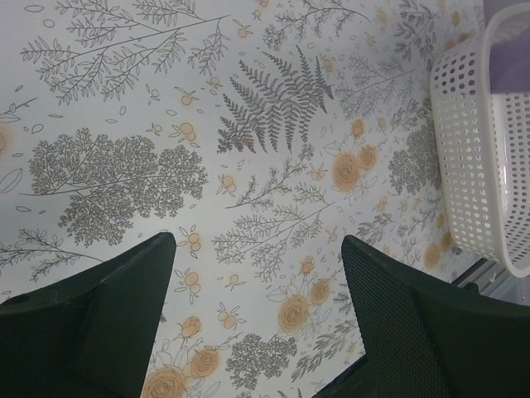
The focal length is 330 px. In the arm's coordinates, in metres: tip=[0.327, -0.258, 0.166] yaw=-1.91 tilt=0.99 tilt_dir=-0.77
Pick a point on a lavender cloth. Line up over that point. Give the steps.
Lavender cloth: at (510, 54)
Where the gripper would land: (161, 220)
Error right in the picture ≈ 0.396 m
Error up in the picture ≈ 0.199 m
Picture right, in the arm's axes = (cos(yaw), sin(yaw)) = (cos(-1.91), sin(-1.91)) = (-0.333, -0.943)
Picture up, in the arm's axes = (-sin(yaw), cos(yaw)) = (0.943, -0.333)
Move = error right × picture right + error up × picture up = 0.396 × (-0.333, -0.943) + 0.199 × (0.943, -0.333) = (0.056, -0.440) m
Goal = tip + move = (0.327, -0.258) + (0.056, -0.440) = (0.383, -0.698) m
Length of the move = √(0.056² + (-0.440)²) = 0.444 m
Already lined up (within 0.02 m)? 0.444 ≥ 0.02, so no
